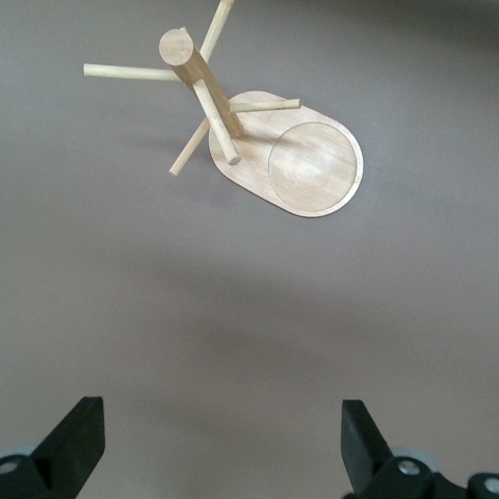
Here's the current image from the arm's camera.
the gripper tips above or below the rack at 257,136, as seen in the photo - below
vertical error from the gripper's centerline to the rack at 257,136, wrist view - up by 7.4 inches
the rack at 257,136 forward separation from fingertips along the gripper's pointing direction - 16.0 inches
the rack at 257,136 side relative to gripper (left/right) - right
